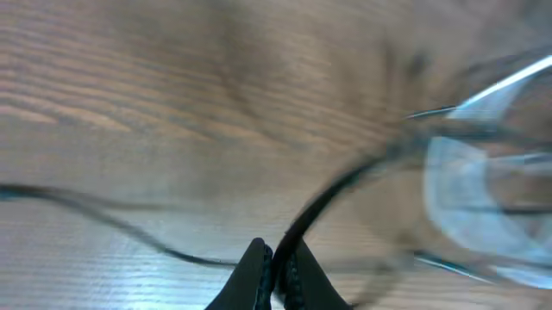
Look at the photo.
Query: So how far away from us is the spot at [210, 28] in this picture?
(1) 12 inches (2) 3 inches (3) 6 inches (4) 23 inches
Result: 1
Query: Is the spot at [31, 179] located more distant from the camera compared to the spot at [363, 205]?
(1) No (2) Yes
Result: 1
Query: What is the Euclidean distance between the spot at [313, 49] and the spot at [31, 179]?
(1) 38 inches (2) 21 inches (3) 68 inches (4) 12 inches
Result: 4
